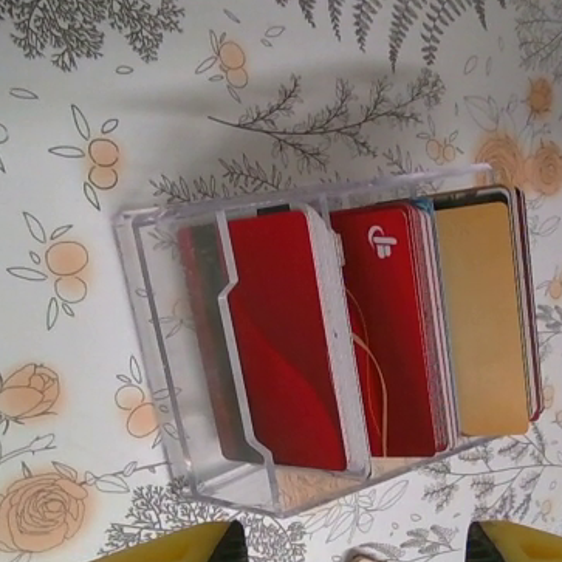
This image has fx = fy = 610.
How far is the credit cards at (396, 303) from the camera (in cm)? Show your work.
Actual size: about 8.6 cm
Edge pixels: (379, 205), (424, 455)
Apparent size = sqrt((424 - 379)^2 + (455 - 205)^2) = 254 px
Distance = focal length * actual size / apparent size = 610 * 8.6 / 254 = 20.7 cm
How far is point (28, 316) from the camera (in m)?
0.189
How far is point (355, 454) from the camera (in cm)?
19.7
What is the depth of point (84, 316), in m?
0.199
